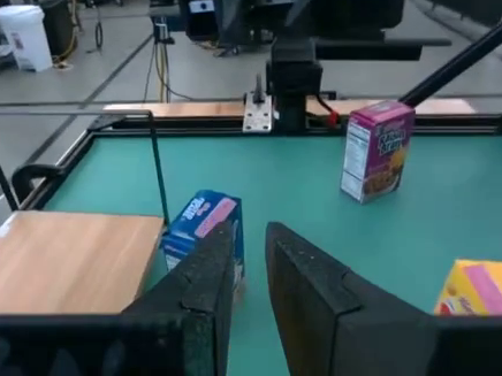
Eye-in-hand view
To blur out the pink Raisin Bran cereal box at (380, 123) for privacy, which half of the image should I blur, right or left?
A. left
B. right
B
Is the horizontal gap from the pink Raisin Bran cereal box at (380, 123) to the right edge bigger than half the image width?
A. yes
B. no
B
